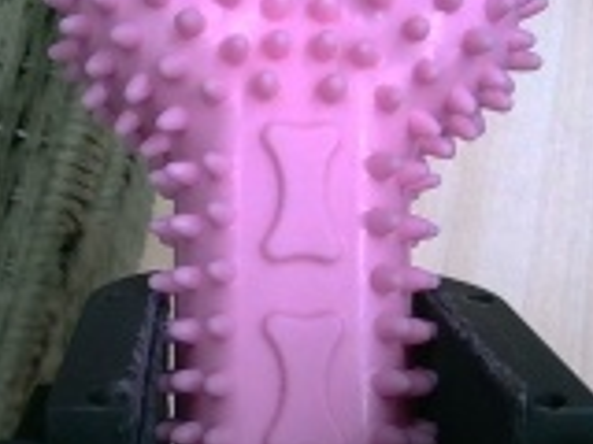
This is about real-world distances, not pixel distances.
Question: how far between pixel (294, 331) and pixel (350, 68)
Answer: 2.7cm

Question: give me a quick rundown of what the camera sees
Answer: A pink rubbery toy covered in small spikes fills most of the view, with bone outlines raised on its smooth middle strip. Black gripper jaws sit on either side of it near the bottom. Behind it there's a green woven-looking material on the left and a pale, wood-like surface on the right.

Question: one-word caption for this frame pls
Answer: Toy

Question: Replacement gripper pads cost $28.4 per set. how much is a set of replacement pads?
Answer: A set of replacement gripper pads costs $28.4.

Question: Need to know the nearer one: pixel (576, 212) or pixel (350, 68).
Answer: Pixel (350, 68)

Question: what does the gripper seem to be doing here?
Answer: Grasping a spiky toy

Question: distance camera the pink spiked bone at (302, 345)
Answer: 7.5cm

